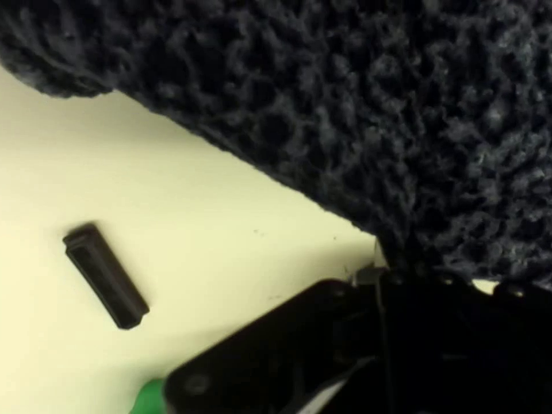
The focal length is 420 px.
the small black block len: 2.8 inches
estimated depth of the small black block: 10.1 inches
